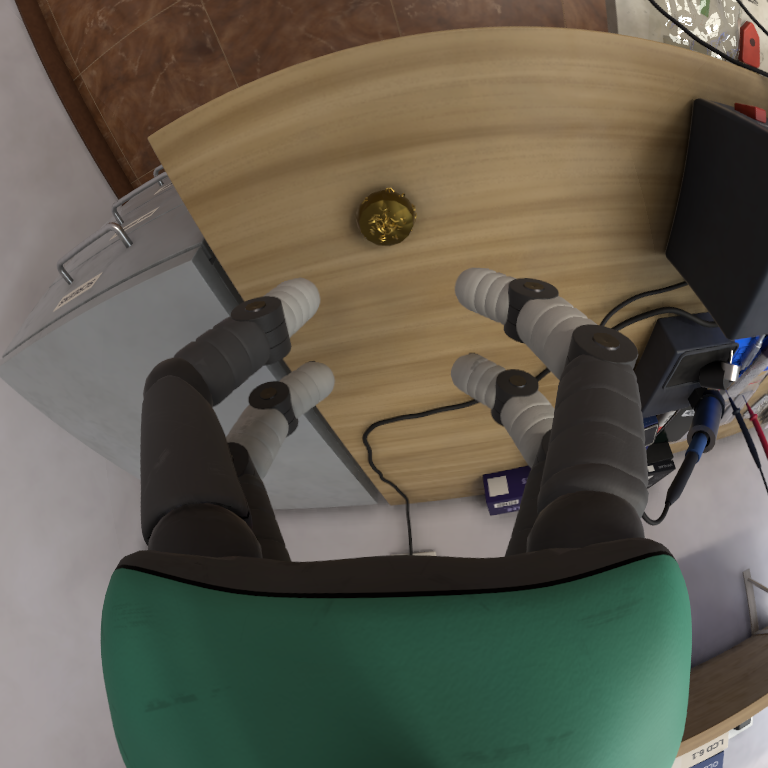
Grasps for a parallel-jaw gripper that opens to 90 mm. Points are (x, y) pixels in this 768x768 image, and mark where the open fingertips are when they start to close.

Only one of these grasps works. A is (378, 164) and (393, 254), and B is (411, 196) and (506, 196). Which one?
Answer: A

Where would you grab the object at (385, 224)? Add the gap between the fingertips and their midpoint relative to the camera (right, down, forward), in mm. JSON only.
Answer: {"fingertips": [[338, 216], [433, 212]], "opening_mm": 59, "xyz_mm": [1, -104, 203]}

